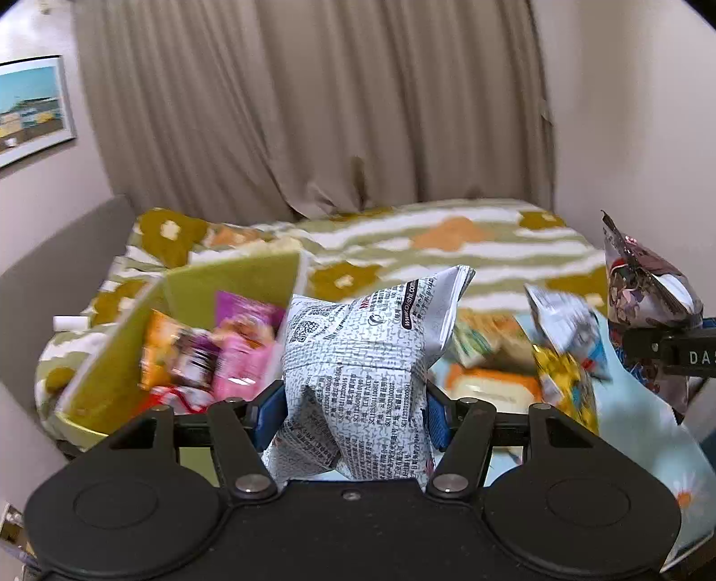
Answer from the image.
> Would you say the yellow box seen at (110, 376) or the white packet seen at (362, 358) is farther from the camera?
The yellow box
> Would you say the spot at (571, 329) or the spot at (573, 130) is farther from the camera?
The spot at (573, 130)
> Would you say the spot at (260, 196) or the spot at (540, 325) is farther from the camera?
The spot at (260, 196)
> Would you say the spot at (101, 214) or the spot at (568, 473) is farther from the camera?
The spot at (101, 214)
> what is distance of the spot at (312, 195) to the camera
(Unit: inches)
56.3 in
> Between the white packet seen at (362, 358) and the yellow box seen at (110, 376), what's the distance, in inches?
14.9 in
